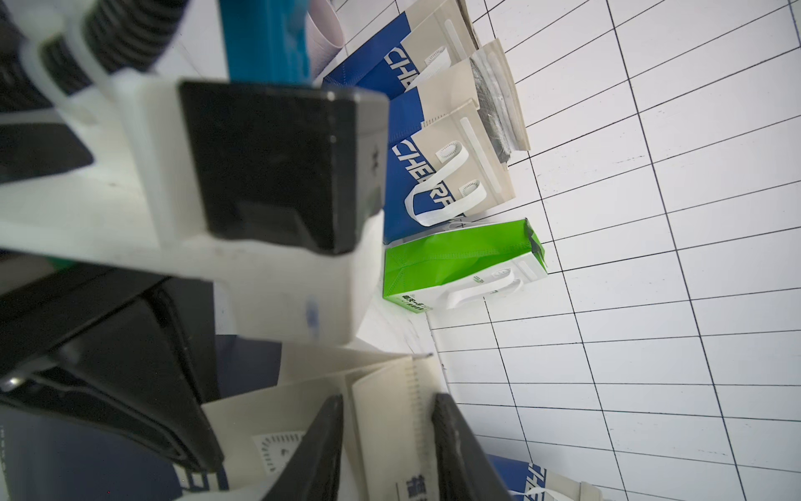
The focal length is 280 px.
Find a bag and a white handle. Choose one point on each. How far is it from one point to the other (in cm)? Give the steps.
Bag: pixel (457, 266), depth ≈ 46.1 cm
White handle: pixel (435, 216), depth ≈ 46.4 cm
Offset across the image ≈ 8.6 cm
Depth offset = 46.4 - 46.1 = 0.3 cm
Straight-line distance = √(offset across the image² + depth offset²) = √(8.6² + 0.3²) = 8.6 cm
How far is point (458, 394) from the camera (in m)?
0.702
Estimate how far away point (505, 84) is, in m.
0.392
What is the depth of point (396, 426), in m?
0.091
